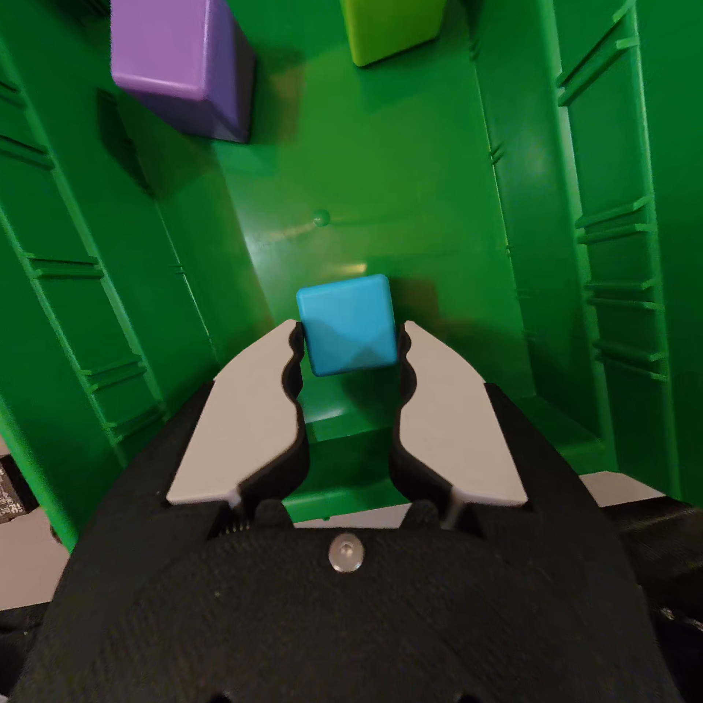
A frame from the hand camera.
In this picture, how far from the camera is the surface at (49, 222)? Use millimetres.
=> I'd estimate 118 millimetres.
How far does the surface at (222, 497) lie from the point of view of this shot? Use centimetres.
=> Depth: 6.2 centimetres.
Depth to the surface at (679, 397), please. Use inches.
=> 3.6 inches.
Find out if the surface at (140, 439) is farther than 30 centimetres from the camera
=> no
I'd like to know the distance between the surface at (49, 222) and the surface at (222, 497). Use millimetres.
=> Around 137 millimetres, point to point.
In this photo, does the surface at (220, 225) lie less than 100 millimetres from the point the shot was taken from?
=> no
